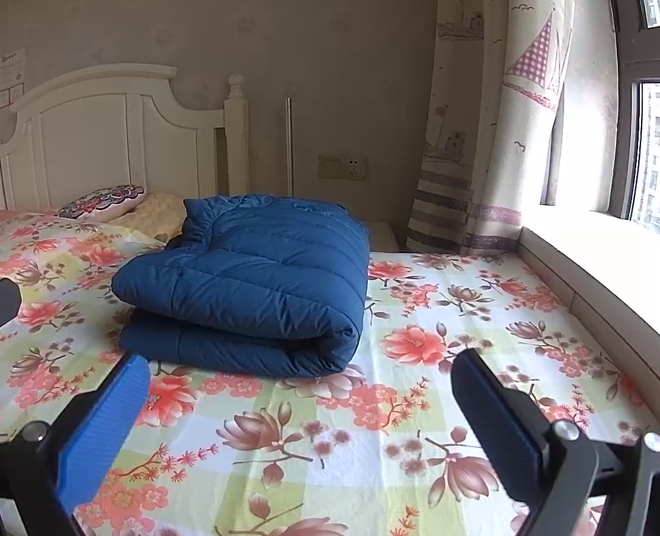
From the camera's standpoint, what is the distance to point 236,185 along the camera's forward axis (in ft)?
4.307

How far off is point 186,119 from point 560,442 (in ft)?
4.695

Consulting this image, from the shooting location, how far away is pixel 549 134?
550 mm

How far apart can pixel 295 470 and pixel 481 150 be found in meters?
0.629

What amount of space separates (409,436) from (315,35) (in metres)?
1.287

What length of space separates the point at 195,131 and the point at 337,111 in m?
0.533

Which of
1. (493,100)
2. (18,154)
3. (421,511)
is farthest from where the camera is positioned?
(18,154)

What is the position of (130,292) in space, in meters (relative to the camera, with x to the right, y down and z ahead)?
(-0.193, 0.025, 0.319)

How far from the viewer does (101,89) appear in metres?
1.163

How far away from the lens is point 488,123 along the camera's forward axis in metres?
0.599

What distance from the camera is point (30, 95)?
1149mm

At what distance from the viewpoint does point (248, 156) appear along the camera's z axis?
1.292 m

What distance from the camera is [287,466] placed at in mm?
251

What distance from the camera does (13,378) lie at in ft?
0.941

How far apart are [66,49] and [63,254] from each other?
1.289 meters

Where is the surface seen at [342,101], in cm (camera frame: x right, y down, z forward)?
(5.2, -59.4, 122.0)

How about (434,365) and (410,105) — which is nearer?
(434,365)

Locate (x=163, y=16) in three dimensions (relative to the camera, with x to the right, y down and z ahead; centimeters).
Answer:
(-63.6, -98.8, 107.9)

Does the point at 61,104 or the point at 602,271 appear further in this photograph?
the point at 61,104

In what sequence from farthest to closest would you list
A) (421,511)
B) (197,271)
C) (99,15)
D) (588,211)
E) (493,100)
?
1. (99,15)
2. (588,211)
3. (493,100)
4. (197,271)
5. (421,511)

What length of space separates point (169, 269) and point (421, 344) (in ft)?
0.931

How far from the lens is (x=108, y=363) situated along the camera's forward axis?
0.346m
